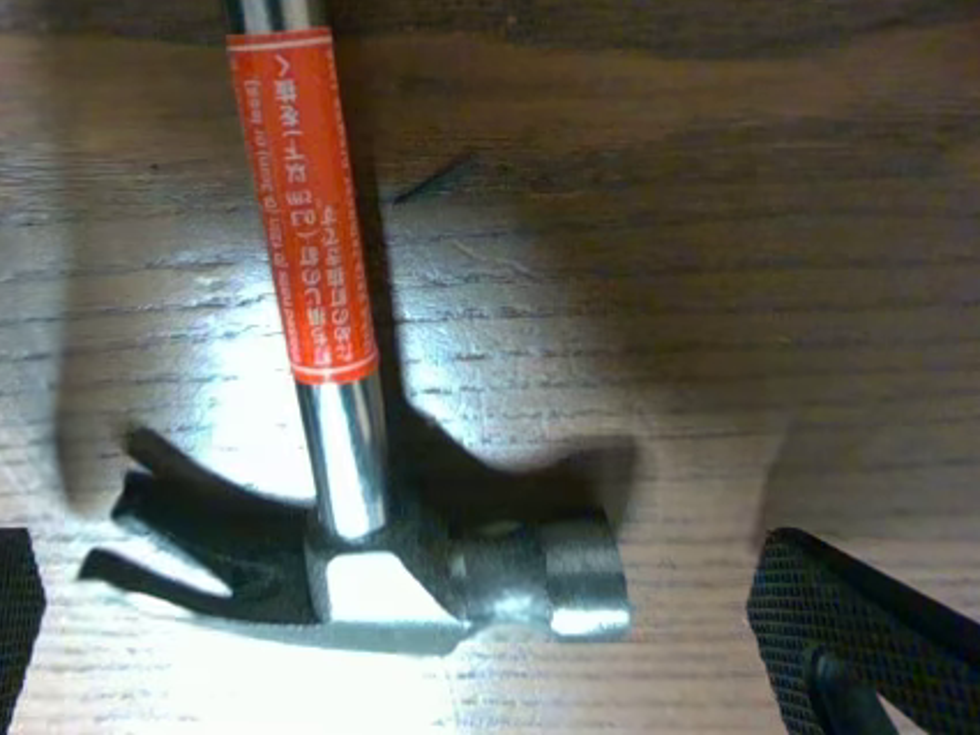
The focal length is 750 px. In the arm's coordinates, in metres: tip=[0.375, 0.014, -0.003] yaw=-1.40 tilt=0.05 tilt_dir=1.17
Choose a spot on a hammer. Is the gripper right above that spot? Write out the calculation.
Hammer: at (367, 577)
Going straight down, the gripper lands at: (388, 591)
Gap right in the picture ≈ -0.003 m
Gap up in the picture ≈ 0.006 m
Picture right, in the arm's axes = (cos(yaw), sin(yaw)) = (cos(-1.40), sin(-1.40)) = (0.170, -0.985)
Picture up, in the arm's axes = (-sin(yaw), cos(yaw)) = (0.985, 0.170)
Move = gap right × picture right + gap up × picture up = -0.003 × (0.170, -0.985) + 0.006 × (0.985, 0.170) = (0.005, 0.004) m
New position = tip + move = (0.375, 0.014) + (0.005, 0.004) = (0.380, 0.018) m
Length of the move = √(0.005² + 0.004²) = 0.006 m
Lined up (within 0.02 m)? 0.006 < 0.02, so yes
